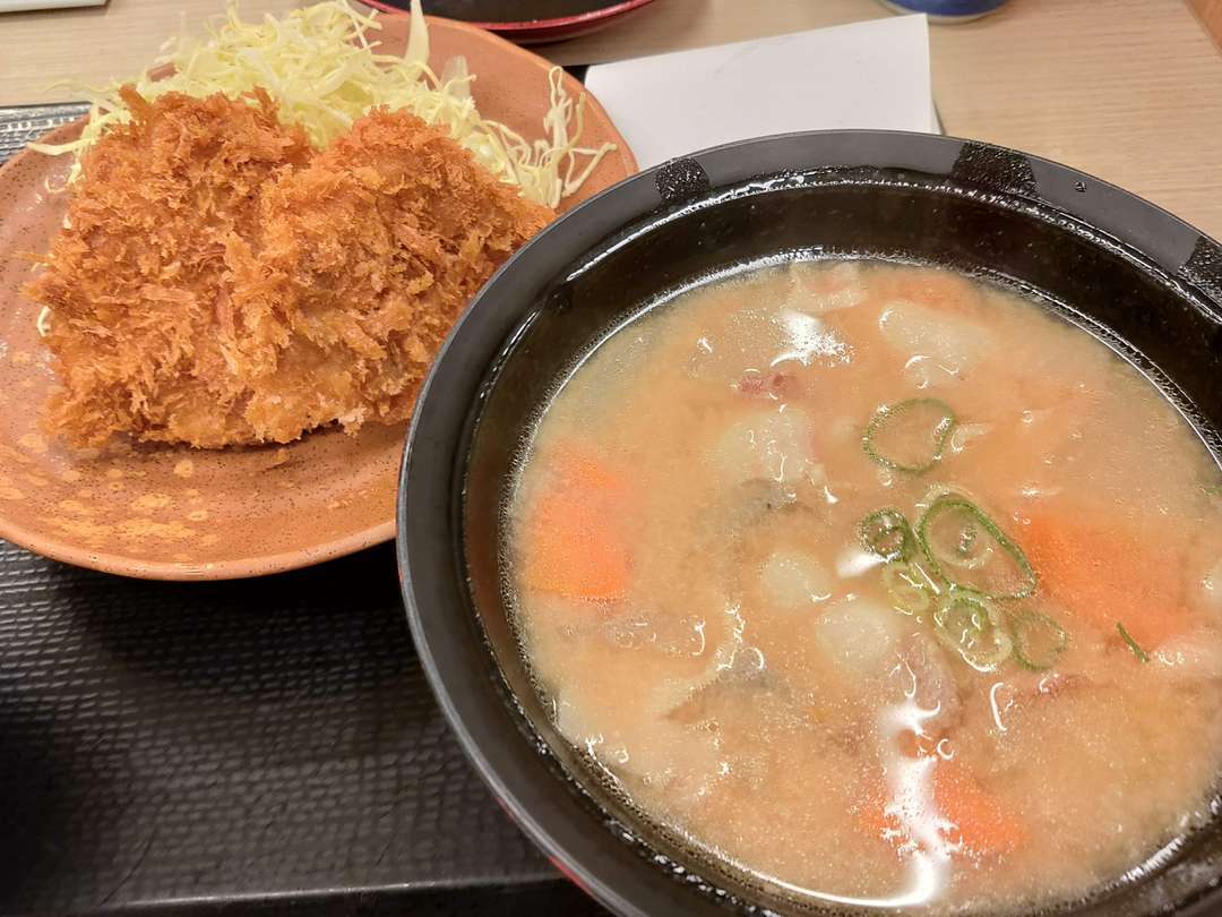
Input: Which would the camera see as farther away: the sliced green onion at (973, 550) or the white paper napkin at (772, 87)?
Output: white paper napkin
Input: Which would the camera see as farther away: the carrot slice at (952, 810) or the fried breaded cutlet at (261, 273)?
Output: fried breaded cutlet
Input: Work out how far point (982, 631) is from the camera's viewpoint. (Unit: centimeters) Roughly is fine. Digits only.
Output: 19
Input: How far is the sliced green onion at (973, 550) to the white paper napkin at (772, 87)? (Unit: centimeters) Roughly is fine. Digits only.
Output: 19
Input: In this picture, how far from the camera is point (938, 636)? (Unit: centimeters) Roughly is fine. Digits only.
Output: 19
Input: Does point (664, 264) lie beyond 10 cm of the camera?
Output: Yes.
